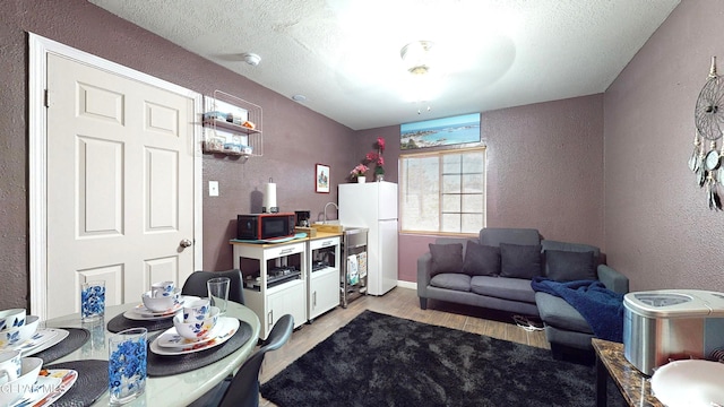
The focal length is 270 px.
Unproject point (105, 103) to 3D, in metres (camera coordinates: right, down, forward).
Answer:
(-1.70, -0.66, 1.77)

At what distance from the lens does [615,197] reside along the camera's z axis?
2.67 meters

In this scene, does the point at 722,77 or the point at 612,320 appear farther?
the point at 612,320

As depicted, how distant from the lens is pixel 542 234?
3326 mm

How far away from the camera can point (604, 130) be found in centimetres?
299

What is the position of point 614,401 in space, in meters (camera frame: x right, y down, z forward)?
(1.61, 1.26, 1.69)

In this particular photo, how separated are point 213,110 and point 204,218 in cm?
97

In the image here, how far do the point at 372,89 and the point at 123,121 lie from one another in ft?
7.16

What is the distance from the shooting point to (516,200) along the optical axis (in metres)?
3.45

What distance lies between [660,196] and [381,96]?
254cm

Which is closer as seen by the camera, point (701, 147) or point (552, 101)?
point (701, 147)

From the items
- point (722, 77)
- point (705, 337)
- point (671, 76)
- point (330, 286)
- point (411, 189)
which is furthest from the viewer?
point (411, 189)

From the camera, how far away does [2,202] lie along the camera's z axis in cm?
141

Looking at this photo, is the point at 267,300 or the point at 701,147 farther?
the point at 267,300

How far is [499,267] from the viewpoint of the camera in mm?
3172

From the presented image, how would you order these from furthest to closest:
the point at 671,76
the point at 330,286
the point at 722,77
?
the point at 330,286 > the point at 671,76 > the point at 722,77

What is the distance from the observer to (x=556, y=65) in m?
2.40

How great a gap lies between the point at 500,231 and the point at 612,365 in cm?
240

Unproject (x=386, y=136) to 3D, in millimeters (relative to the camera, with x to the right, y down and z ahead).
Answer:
(390, -1080, 4270)

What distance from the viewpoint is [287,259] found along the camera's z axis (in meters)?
3.08

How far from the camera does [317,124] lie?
369cm

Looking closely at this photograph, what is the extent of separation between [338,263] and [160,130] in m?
2.18

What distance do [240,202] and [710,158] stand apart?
10.8ft
